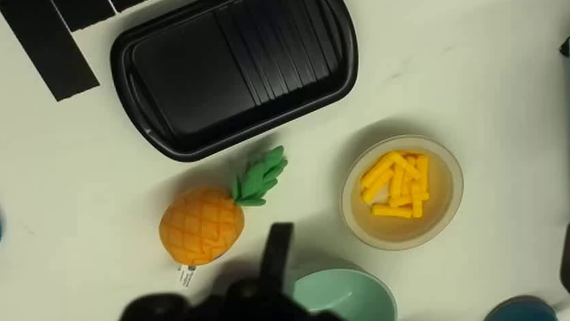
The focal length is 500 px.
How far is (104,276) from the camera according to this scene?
654 millimetres

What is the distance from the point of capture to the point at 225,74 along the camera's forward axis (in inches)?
21.82

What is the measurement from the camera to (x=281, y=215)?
0.65m

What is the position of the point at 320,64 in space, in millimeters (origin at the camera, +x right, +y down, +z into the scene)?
(40, -107, 555)

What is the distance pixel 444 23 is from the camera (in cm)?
55.9

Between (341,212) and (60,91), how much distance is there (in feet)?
1.13

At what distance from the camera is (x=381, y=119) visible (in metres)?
0.60

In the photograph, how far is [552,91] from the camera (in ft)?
1.98

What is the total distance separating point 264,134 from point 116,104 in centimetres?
16.6

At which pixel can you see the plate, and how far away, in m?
[445,204], 0.632 m

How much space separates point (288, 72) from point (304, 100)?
35 mm

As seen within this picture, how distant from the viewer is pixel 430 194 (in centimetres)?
63.9

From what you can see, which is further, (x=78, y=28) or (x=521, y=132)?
(x=521, y=132)

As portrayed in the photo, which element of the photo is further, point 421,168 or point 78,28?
point 421,168

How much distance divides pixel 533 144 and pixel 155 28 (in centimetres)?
48.5

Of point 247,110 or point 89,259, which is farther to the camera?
point 89,259

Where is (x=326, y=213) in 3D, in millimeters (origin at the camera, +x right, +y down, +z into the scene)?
(55, 70, 652)

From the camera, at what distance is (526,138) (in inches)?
24.77
